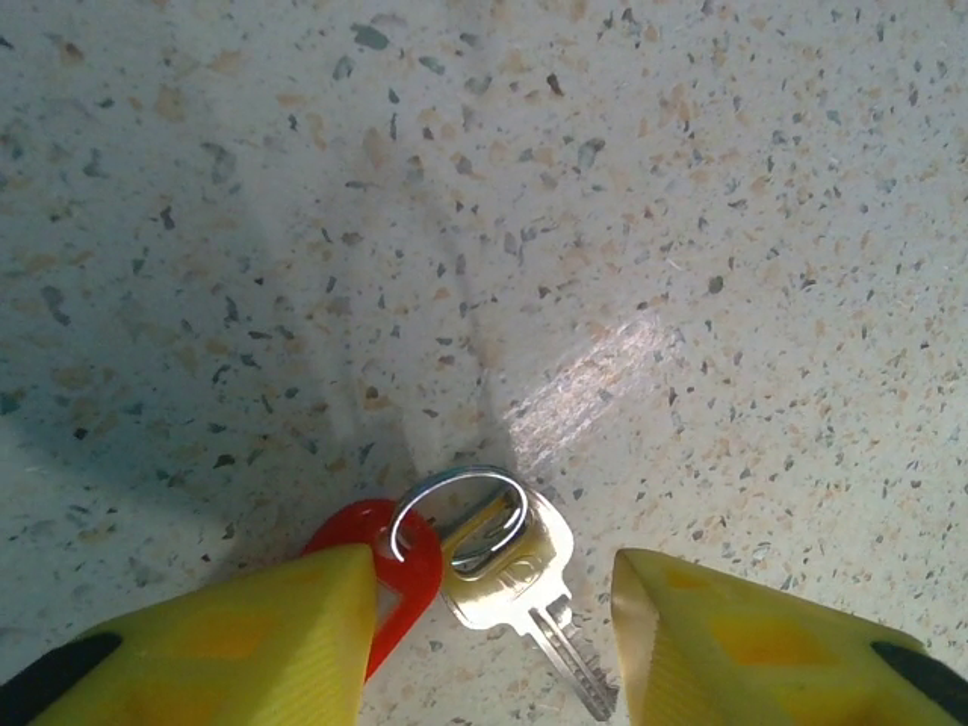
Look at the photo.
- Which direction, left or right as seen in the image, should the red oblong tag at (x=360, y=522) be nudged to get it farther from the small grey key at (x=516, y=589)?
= left
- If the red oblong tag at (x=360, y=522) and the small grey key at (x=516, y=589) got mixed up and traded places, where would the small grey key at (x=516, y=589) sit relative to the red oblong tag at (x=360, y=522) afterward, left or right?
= left
